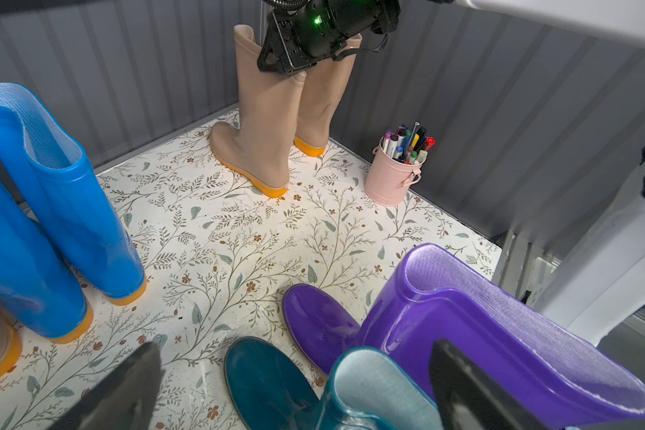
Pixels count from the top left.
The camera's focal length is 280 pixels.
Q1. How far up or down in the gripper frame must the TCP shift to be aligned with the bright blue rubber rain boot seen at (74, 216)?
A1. down 5.9 centimetres

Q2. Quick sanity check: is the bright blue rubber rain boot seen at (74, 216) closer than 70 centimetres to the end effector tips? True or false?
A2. true

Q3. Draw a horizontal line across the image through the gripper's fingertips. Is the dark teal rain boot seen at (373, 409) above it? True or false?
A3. false

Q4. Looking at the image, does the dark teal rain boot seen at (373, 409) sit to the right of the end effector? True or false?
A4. true

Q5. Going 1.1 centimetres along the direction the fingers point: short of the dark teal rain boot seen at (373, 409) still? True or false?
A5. true

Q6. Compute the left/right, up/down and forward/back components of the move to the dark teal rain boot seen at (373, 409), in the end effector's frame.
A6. right 4.3 centimetres, down 7.5 centimetres, forward 2.3 centimetres

